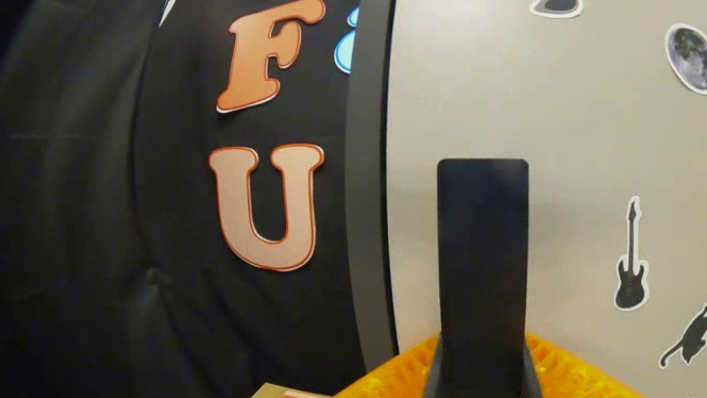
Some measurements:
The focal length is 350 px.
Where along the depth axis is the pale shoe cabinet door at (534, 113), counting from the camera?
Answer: 13.2 centimeters.
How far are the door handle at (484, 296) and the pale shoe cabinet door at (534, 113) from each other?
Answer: 9.2 centimeters.
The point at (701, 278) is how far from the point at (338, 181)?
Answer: 57.8 centimeters.
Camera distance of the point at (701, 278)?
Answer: 11.5 centimeters.
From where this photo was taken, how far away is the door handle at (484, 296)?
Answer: 11.4 centimeters.
